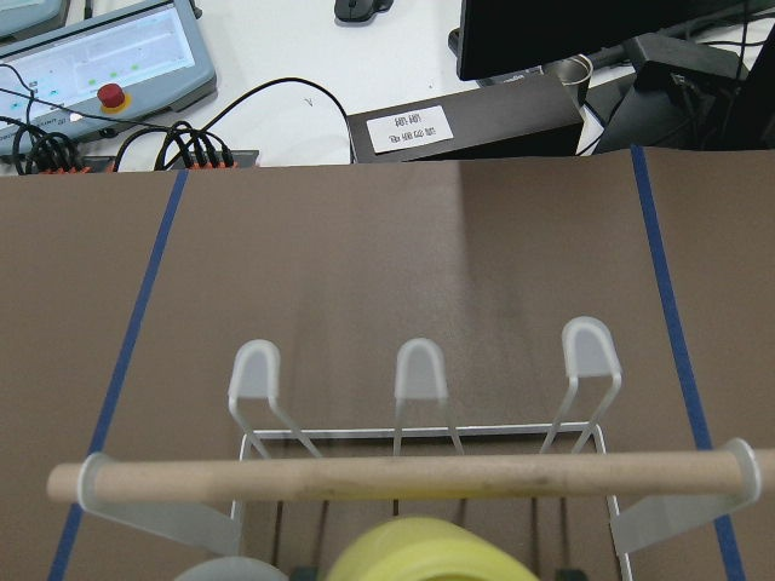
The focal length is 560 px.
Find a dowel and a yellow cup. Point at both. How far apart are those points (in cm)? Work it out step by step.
Dowel: at (633, 472), depth ≈ 18.2 cm
Yellow cup: at (413, 547), depth ≈ 17.9 cm
Gap in the image plane ≈ 7.5 cm
Depth gap = 18.2 - 17.9 = 0.3 cm
Straight-line distance = √(gap in the image plane² + depth gap²) = √(7.5² + 0.3²) = 7.5 cm
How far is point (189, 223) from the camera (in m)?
0.48
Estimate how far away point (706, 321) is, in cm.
39.2
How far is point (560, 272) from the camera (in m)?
0.42
